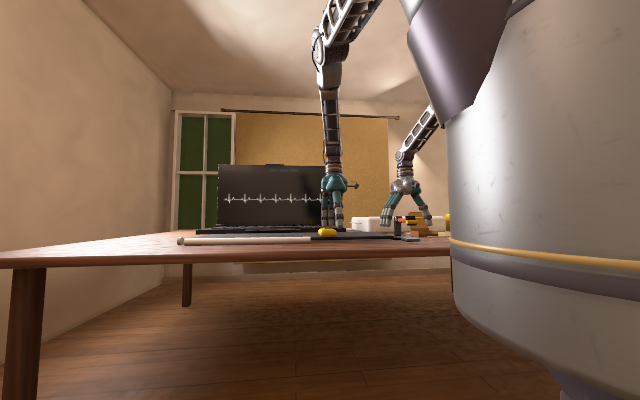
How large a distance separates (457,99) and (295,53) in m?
2.755

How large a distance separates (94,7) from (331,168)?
267.1 centimetres

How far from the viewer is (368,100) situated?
357.8 cm

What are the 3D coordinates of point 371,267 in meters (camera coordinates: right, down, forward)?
(0.773, 1.014, 3.411)

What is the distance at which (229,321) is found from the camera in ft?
6.321

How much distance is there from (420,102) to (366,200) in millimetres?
1872

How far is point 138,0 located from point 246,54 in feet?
3.113

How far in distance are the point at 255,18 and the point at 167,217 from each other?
2662mm

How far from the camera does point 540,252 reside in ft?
0.641

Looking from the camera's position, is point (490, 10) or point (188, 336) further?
point (188, 336)

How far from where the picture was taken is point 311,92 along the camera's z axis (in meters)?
3.335

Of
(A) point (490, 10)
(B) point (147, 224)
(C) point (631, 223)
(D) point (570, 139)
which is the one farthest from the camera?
(B) point (147, 224)

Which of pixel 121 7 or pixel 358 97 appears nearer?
pixel 121 7

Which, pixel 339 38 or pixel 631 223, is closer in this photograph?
pixel 631 223

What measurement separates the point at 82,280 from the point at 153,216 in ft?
3.518

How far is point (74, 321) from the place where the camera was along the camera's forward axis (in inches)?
72.40

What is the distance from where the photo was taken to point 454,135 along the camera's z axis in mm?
301

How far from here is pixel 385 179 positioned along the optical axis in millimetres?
3348

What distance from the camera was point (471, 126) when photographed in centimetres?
26.4

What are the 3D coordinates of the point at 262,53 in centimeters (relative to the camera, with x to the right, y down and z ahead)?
(-64.1, -163.3, 253.2)

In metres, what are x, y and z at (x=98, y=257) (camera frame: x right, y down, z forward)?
(-0.806, 0.209, 0.826)

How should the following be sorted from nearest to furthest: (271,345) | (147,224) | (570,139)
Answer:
1. (570,139)
2. (271,345)
3. (147,224)

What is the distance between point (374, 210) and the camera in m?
3.295
